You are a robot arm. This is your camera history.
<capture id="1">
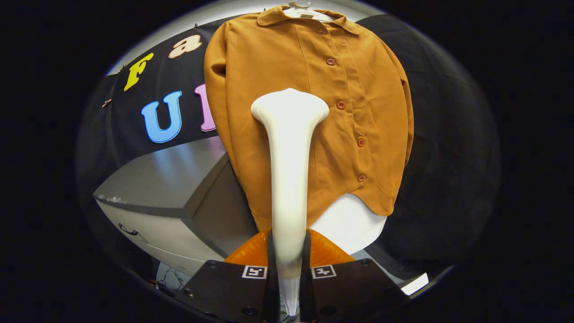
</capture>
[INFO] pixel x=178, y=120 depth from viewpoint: 59.7 cm
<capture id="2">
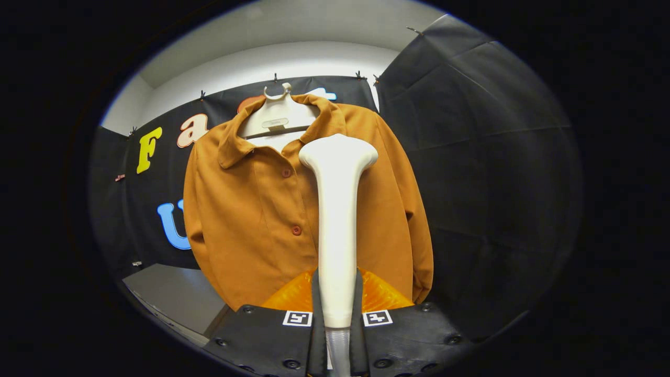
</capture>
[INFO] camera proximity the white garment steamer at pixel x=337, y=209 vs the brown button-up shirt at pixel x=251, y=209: The white garment steamer
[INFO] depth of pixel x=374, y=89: 102.1 cm
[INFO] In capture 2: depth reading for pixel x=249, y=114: 27.6 cm
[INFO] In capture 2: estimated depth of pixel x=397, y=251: 26.7 cm
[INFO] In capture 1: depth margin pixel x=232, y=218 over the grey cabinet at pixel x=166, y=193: 8.3 cm
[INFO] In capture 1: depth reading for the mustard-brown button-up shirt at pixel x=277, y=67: 18.4 cm
